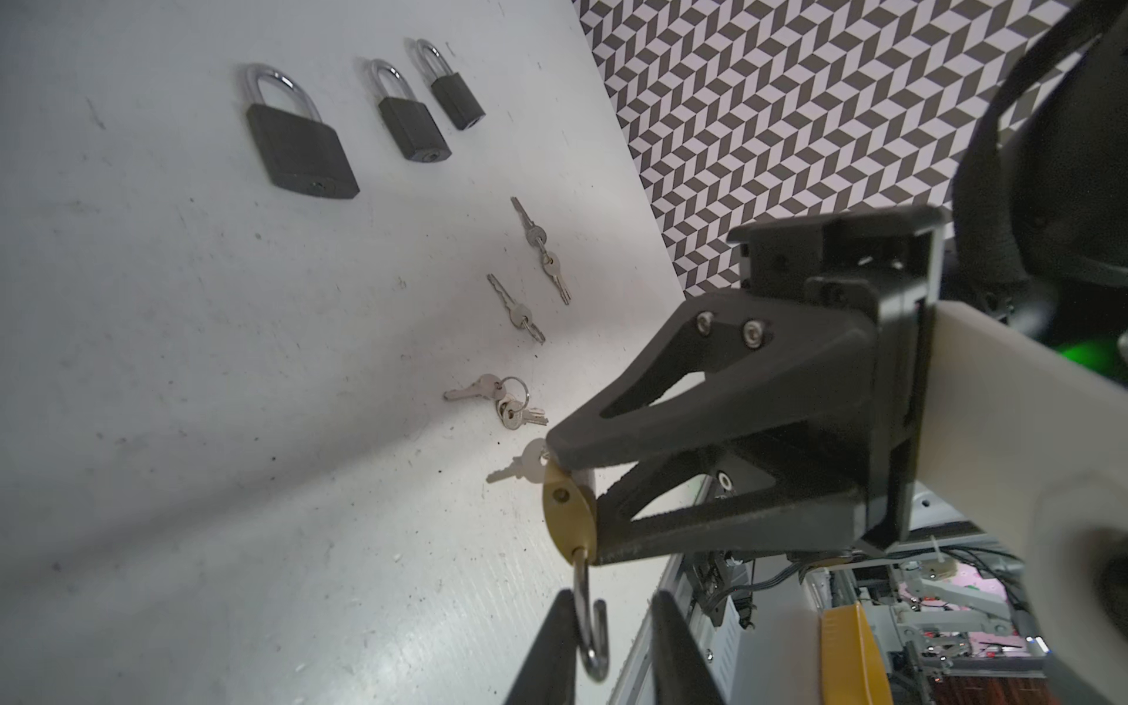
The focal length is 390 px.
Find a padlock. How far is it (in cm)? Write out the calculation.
Pixel: (299, 145)
Edges: (258, 149), (322, 122)
Apparent span = √((322 − 258)² + (149 − 122)²) = 69 px
Actual span ≈ 2.9 cm
Depth = focal length × actual span / apparent span = 390 × 2.9 / 69 = 16.4 cm
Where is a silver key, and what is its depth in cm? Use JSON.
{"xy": [519, 312], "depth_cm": 26.5}
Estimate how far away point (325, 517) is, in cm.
14.1
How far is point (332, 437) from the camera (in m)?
0.15
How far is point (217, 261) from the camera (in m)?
0.14
